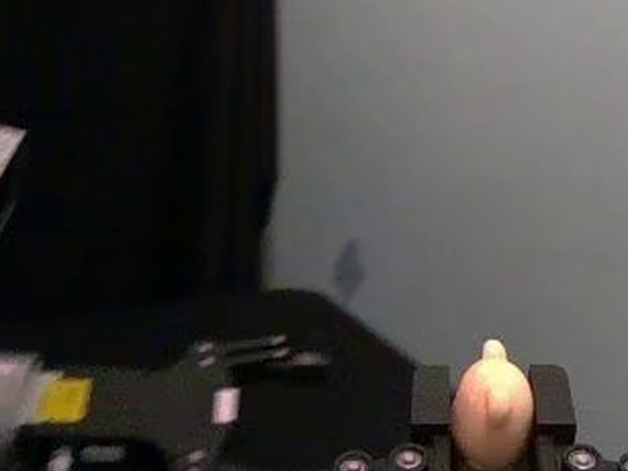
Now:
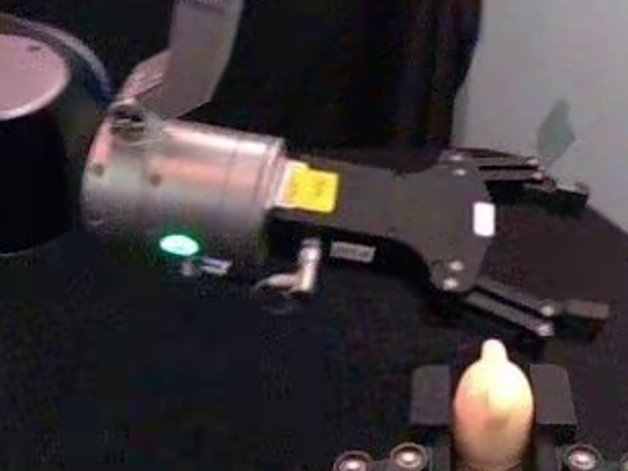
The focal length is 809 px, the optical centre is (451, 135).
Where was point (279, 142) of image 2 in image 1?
[31, 358]
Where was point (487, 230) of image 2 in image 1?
[228, 416]
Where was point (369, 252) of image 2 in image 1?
[118, 453]
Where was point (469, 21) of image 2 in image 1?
[267, 163]
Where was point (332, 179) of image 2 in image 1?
[83, 386]
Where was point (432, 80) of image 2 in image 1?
[236, 222]
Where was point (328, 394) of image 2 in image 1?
out of view
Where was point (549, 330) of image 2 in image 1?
out of view
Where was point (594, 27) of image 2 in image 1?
[373, 171]
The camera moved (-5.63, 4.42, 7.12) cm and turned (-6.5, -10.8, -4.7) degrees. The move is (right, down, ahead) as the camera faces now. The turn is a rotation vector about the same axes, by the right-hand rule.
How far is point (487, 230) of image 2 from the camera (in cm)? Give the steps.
Match in image 1: (228, 416)
Lens distortion: small
Corrected for the turn = (228, 416) rotated by (6.5, 10.8, 4.7) degrees = (373, 297)
Disparity in x = 373 - 487 = -114 px
Pixels from centre = 373 - 451 = -78 px
Depth = (focal length · move right - pixels from centre · move ahead) / disparity = (809 · (-5.63) - (-78) · 7.12) / (-114) = (-4554.67 - (-555.36)) / (-114) = -3999.31 / (-114) = 35.1 cm
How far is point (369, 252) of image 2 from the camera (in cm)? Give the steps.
Match in image 1: (118, 453)
Lens distortion: small
Corrected for the turn = (118, 453) rotated by (6.5, 10.8, 4.7) degrees = (275, 317)
Disparity in x = 275 - 369 = -94 px
Pixels from centre = 275 - 451 = -176 px
Depth = (focal length · move right - pixels from centre · move ahead) / disparity = (809 · (-5.63) - (-176) · 7.12) / (-94) = (-4554.67 - (-1253.12)) / (-94) = -3301.55 / (-94) = 35.1 cm
